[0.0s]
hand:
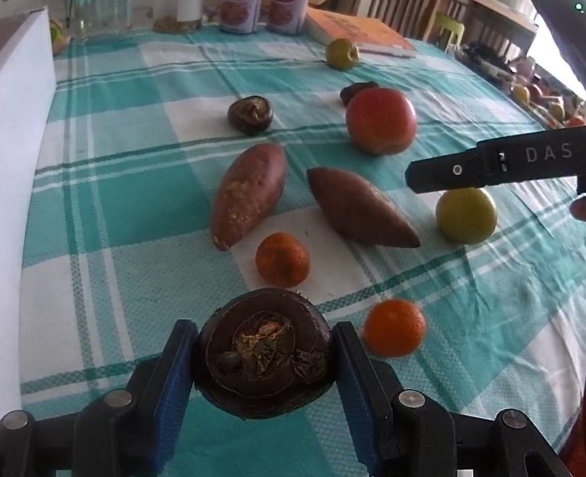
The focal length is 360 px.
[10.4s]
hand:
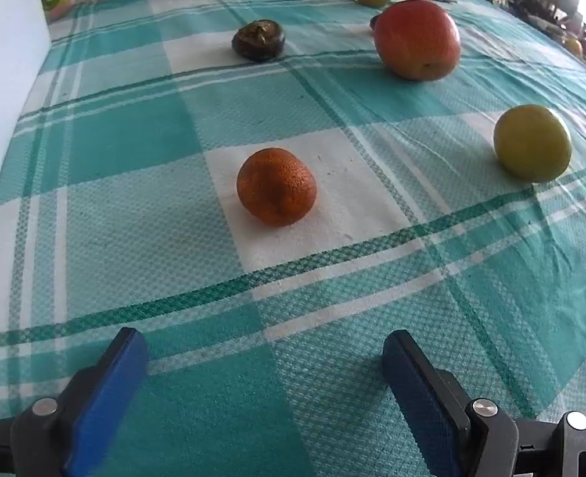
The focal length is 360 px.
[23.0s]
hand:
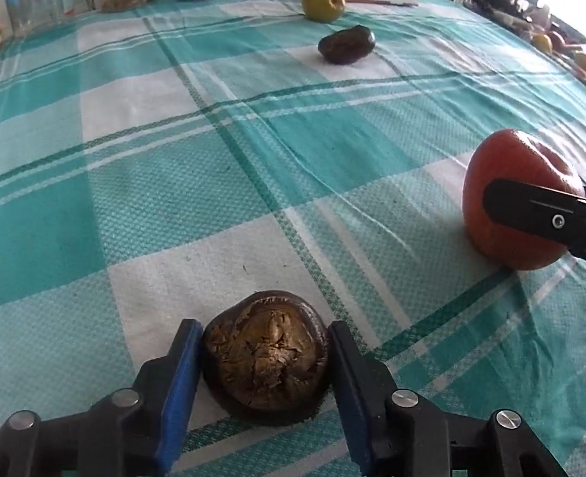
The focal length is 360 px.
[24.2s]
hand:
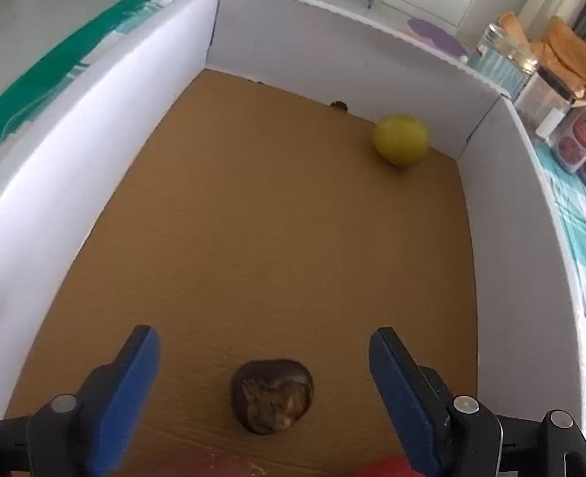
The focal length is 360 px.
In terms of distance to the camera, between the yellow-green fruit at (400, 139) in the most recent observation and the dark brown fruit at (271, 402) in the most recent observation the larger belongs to the yellow-green fruit.
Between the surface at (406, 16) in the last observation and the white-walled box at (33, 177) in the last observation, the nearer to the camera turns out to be the white-walled box at (33, 177) in the last observation.
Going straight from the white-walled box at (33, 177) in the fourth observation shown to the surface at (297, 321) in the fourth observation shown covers 6 inches.
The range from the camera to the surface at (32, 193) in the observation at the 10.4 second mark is 6 inches.
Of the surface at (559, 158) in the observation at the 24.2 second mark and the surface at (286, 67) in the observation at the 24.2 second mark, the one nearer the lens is the surface at (286, 67) in the observation at the 24.2 second mark.
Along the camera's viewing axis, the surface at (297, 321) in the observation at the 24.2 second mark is 8 inches out.
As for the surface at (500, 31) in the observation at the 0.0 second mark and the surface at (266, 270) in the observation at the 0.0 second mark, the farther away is the surface at (500, 31) in the observation at the 0.0 second mark.
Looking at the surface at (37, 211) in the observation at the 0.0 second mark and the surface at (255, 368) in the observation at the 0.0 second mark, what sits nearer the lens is the surface at (255, 368) in the observation at the 0.0 second mark.
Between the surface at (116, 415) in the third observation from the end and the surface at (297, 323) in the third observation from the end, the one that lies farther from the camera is the surface at (297, 323) in the third observation from the end.
